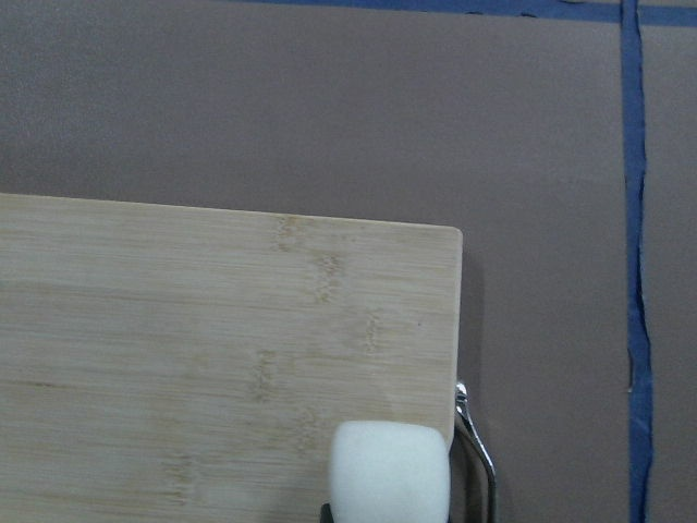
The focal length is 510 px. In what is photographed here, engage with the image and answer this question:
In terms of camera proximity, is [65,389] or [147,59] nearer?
[65,389]

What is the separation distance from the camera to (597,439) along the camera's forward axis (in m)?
0.198

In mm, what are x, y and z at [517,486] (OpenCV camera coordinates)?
(65, 85, 194)

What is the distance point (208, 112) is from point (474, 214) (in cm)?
12.4

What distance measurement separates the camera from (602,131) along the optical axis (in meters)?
0.220

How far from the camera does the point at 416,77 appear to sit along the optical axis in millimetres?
225

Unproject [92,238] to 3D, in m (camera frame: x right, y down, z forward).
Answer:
(-0.100, -0.010, 0.198)

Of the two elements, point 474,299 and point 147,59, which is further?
point 147,59

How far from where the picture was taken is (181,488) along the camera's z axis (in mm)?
181

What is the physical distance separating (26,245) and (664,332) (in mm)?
257

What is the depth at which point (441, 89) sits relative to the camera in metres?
0.224

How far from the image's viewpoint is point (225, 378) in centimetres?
18.7

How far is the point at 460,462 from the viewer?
0.195 m

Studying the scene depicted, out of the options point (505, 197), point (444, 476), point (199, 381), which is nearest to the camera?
point (444, 476)

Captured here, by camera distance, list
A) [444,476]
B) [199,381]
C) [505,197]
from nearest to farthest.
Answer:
1. [444,476]
2. [199,381]
3. [505,197]

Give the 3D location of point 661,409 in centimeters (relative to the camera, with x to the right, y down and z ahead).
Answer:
(12.4, 5.7, 20.0)

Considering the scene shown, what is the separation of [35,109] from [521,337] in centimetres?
23.2

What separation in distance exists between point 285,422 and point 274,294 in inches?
1.85

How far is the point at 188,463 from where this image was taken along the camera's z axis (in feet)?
0.598

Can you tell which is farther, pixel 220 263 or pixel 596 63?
pixel 596 63

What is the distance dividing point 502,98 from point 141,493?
21.5cm

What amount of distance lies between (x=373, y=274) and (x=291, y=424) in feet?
0.207

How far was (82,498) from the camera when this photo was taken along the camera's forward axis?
0.594ft
